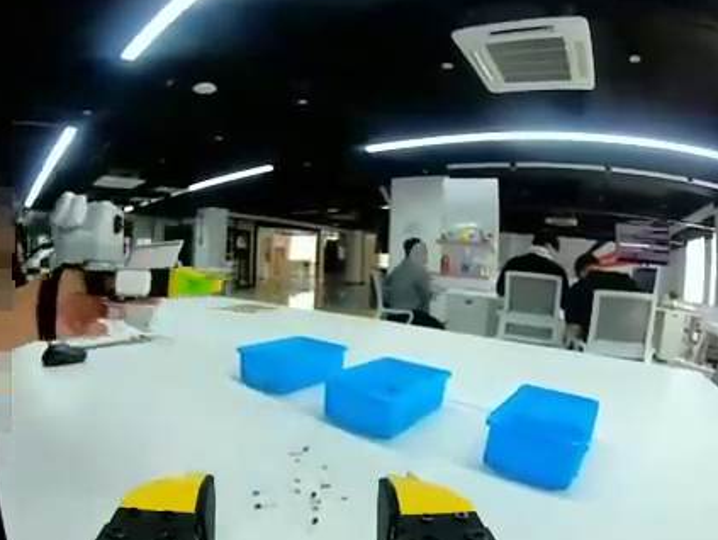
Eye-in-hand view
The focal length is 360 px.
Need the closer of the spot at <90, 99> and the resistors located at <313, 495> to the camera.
the resistors located at <313, 495>

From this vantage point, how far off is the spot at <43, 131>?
2.69 m

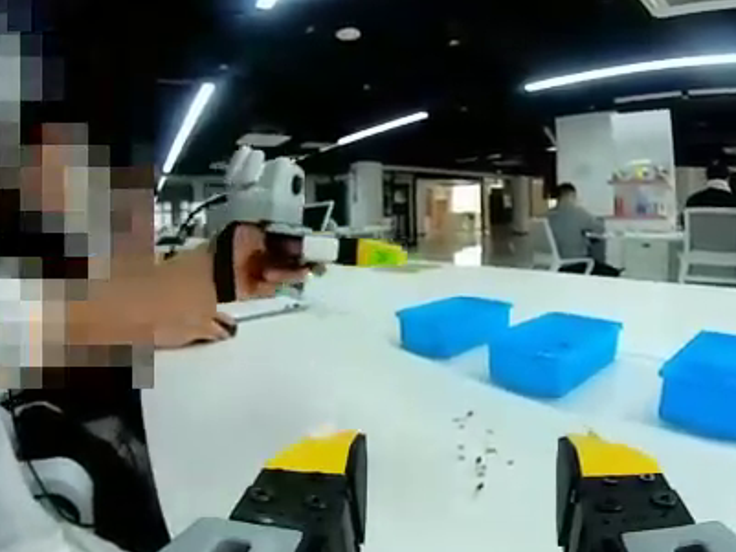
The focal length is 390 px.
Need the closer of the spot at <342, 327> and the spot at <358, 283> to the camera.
the spot at <342, 327>

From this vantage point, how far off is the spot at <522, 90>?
3.94 m

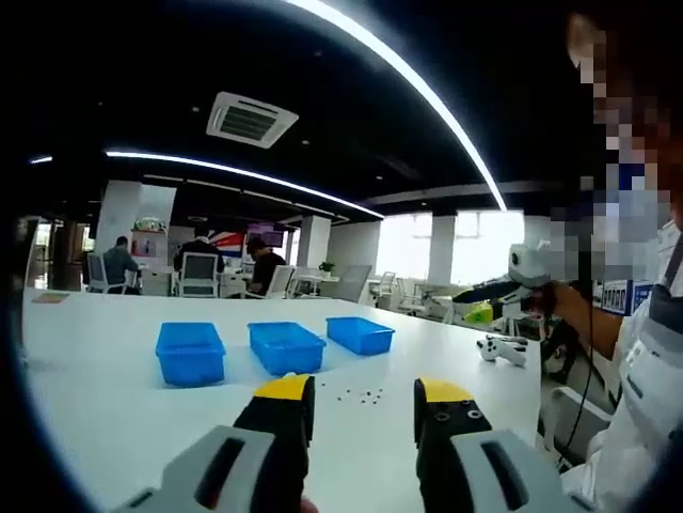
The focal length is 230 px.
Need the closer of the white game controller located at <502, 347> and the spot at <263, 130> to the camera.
the white game controller located at <502, 347>

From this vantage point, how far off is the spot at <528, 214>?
3.42 m

